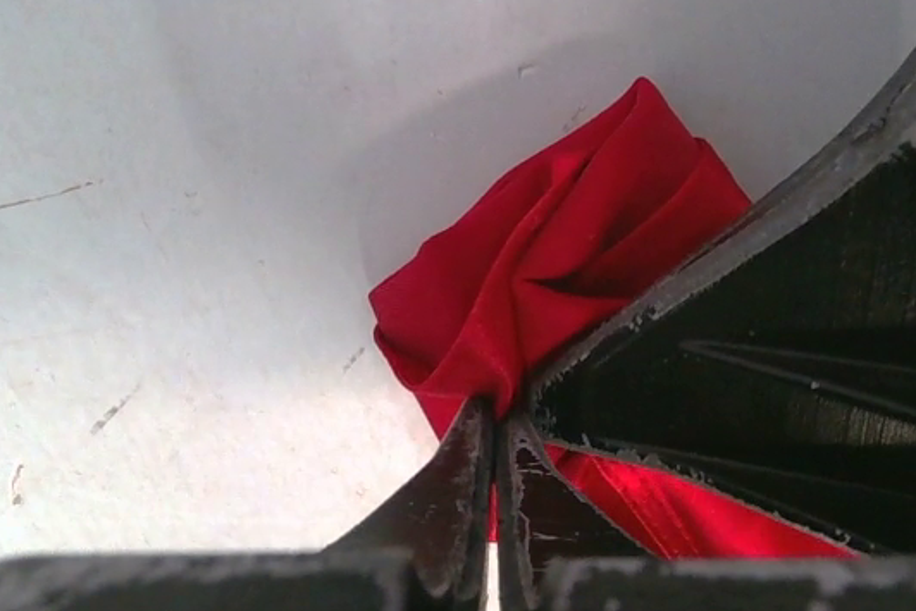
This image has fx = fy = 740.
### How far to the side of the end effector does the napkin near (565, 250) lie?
1.3 cm right

